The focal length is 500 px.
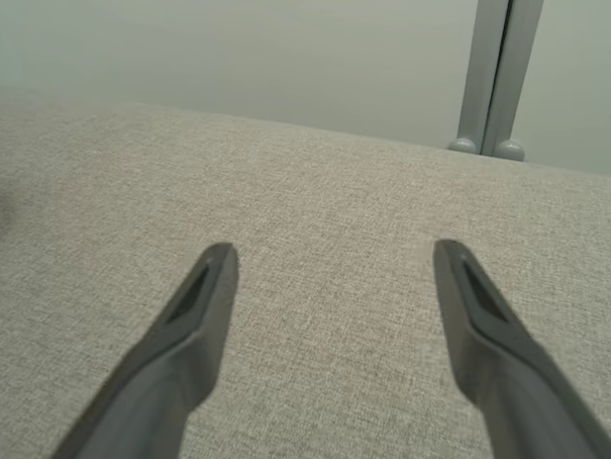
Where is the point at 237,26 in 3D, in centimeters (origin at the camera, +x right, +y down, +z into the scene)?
(-9.1, -27.5, 67.1)

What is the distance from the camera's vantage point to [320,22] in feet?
2.077

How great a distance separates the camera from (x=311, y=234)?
28.3 cm

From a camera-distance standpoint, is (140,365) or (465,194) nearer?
(140,365)

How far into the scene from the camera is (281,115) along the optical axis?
2.368 ft

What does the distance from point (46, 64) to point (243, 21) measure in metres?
0.365

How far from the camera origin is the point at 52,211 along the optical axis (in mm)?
308

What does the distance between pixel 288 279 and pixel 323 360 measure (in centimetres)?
5.3

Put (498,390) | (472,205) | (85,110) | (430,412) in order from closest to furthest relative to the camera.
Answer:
(498,390)
(430,412)
(472,205)
(85,110)

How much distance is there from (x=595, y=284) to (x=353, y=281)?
12.2 cm

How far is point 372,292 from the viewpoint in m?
0.243

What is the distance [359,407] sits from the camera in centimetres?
19.4

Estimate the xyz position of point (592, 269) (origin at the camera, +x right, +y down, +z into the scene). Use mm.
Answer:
(151, 21, 258)

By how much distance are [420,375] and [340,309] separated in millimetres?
48

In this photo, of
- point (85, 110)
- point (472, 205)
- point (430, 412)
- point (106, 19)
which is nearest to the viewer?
point (430, 412)

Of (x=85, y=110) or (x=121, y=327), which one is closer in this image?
(x=121, y=327)

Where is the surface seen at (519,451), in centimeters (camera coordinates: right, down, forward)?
(3.0, 3.1, 6.9)

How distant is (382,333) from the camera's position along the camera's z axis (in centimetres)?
22.3

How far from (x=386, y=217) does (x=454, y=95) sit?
1.308ft

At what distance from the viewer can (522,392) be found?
0.240 ft

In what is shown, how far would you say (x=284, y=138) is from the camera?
390 millimetres

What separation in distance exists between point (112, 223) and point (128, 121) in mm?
160

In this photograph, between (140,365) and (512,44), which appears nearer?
(140,365)
